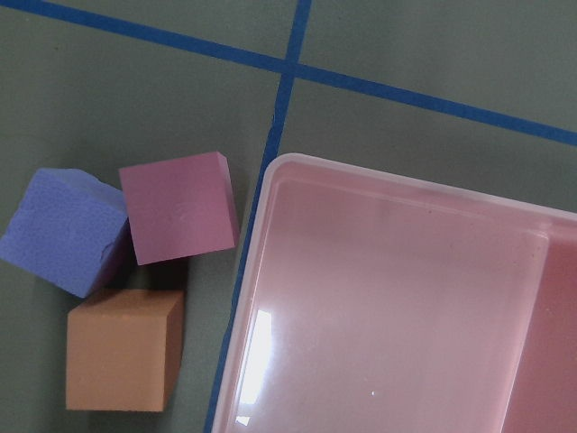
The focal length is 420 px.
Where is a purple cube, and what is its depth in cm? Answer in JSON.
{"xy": [67, 232], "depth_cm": 24.1}
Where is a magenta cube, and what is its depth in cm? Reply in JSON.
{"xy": [178, 198], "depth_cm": 24.2}
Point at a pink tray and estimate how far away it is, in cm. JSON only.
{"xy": [407, 306], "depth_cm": 32.1}
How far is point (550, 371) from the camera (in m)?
0.305
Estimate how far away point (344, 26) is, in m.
0.301
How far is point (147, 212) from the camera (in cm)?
24.1
